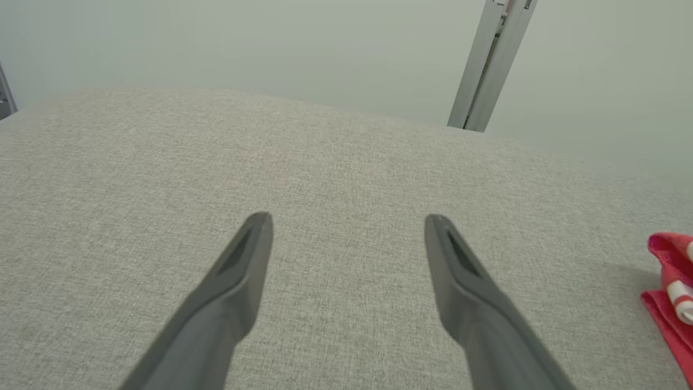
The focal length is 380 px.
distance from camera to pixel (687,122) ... 27.7 inches
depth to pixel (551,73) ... 26.9 inches
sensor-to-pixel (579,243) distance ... 11.0 inches
